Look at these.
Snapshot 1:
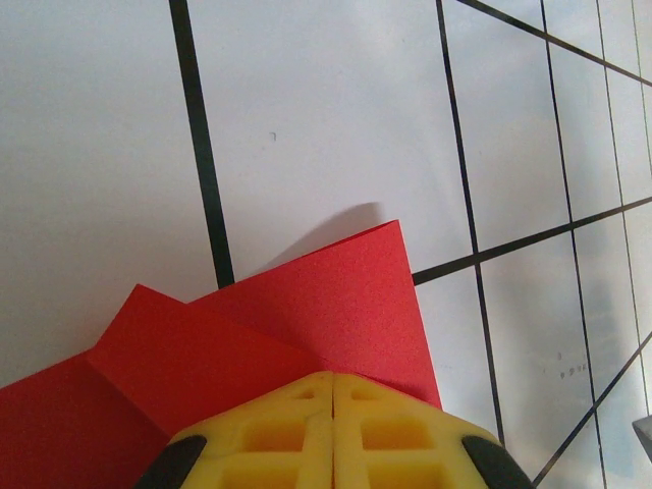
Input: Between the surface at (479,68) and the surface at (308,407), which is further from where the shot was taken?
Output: The surface at (479,68)
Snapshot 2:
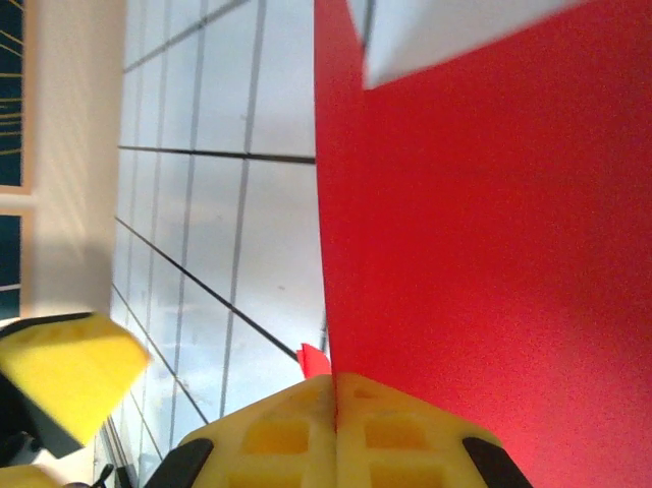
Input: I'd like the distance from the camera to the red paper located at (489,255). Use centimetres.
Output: About 12.3 centimetres
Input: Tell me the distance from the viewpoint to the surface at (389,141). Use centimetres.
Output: About 15.5 centimetres
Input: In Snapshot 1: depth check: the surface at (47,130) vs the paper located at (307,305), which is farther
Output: The paper located at (307,305)
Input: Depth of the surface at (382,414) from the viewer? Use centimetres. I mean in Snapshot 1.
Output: About 7.2 centimetres
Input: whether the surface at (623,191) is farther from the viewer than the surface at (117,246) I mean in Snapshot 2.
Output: No
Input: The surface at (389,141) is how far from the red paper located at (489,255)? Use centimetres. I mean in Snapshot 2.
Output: About 6.0 centimetres
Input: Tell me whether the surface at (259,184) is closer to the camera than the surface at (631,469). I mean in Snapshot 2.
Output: No
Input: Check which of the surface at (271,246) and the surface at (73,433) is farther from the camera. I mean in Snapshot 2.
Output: The surface at (271,246)
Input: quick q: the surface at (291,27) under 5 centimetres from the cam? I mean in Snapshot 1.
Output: No
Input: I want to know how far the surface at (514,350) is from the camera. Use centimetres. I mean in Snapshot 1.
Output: About 16.3 centimetres
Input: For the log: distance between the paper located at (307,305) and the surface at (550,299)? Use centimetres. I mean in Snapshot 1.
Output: About 14.8 centimetres
